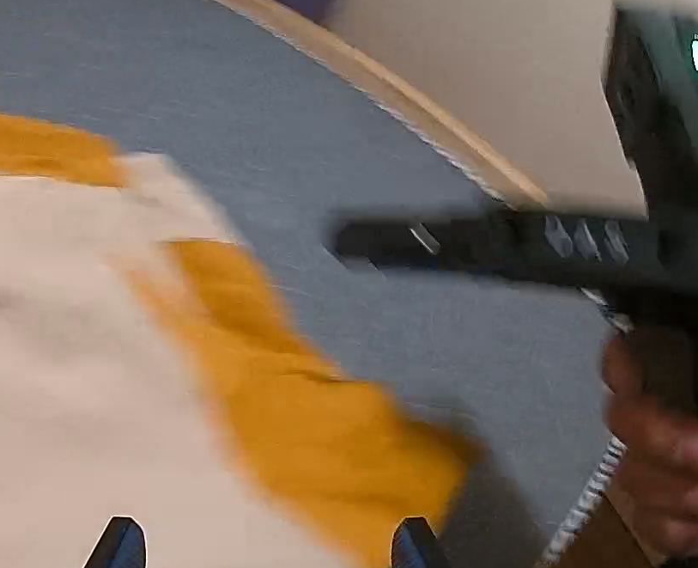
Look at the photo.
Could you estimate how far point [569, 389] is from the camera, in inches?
The depth is 16.4 inches.

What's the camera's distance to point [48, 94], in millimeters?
I'd say 444 millimeters.

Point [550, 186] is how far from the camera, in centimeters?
116.9 centimeters, roughly.

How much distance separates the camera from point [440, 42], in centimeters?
Its depth is about 120.8 centimeters.

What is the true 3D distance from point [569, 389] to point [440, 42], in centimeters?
About 105.1 centimeters, straight-line.

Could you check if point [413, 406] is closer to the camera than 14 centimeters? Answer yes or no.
no

